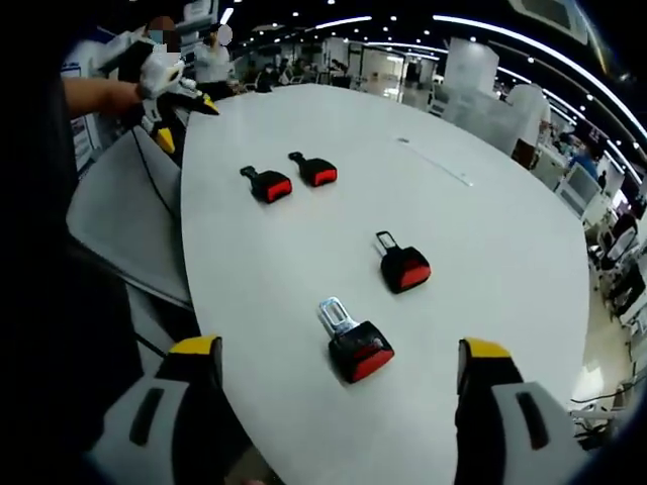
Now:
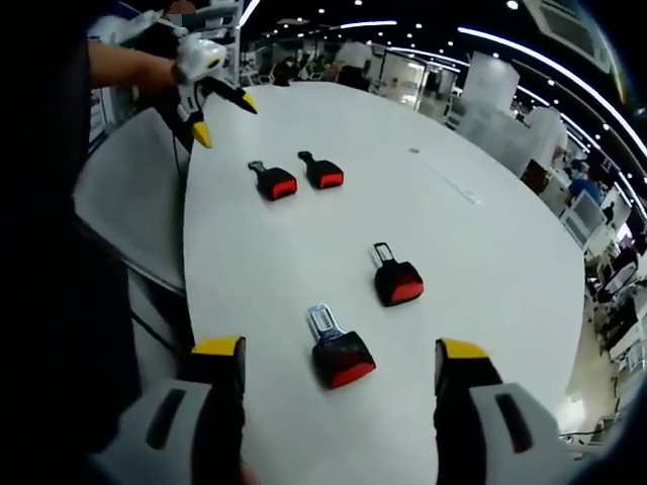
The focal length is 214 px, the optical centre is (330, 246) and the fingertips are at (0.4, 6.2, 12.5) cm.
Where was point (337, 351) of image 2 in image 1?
[353, 344]
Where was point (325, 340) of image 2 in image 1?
[339, 333]
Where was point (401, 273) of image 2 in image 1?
[407, 258]
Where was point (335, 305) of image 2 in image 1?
[344, 297]
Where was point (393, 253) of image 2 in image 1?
[396, 240]
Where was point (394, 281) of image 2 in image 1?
[401, 267]
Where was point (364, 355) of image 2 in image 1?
[381, 343]
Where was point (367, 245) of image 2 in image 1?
[369, 235]
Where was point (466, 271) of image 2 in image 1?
[469, 250]
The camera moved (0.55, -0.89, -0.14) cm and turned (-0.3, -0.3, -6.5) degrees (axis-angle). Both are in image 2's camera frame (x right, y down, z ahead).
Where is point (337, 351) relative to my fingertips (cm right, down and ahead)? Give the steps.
Same point in image 1: (353, 344)
Lens distortion: small
Corrected for the turn = (353, 344) rotated by (0.3, 0.3, 6.5) degrees = (343, 345)
Shift in x = 343 - 337 = 6 px, too small to triangulate
Estimated depth ≈ 17.7 cm
Right of the camera ≈ 0.6 cm
Down from the camera ≈ 9.5 cm
Offset = (right, down, depth) - fingertips = (0.6, 9.5, 17.7) - (0.4, 6.2, 12.5) = (0.2, 3.3, 5.2) cm
Between the fingers? no
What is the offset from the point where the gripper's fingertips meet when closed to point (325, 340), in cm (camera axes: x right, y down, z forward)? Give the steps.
Same point in image 1: (339, 333)
Lens distortion: small
Corrected for the turn = (339, 333) rotated by (0.3, 0.3, 6.5) degrees = (330, 332)
Shift in y = 332 - 340 = -8 px, too small to triangulate
Estimated depth ≈ 20.5 cm
Right of the camera ≈ -0.6 cm
Down from the camera ≈ 9.5 cm
Offset = (right, down, depth) - fingertips = (-0.6, 9.5, 20.5) - (0.4, 6.2, 12.5) = (-1.0, 3.3, 8.0) cm
Between the fingers? no
